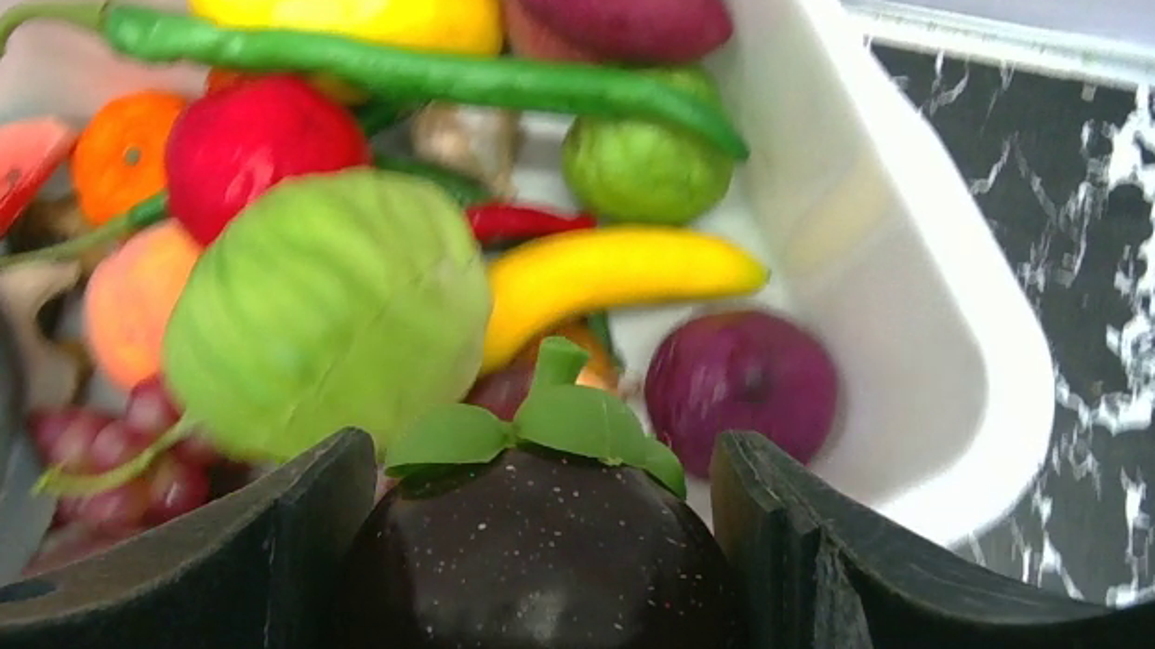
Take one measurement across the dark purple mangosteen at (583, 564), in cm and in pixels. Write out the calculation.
True size ~ 5.4 cm
Edges: (345, 564), (730, 564)
Apparent size = 730 - 345 = 385 px
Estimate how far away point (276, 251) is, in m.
0.211
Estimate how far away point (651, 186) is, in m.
0.315
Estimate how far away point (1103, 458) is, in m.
0.341
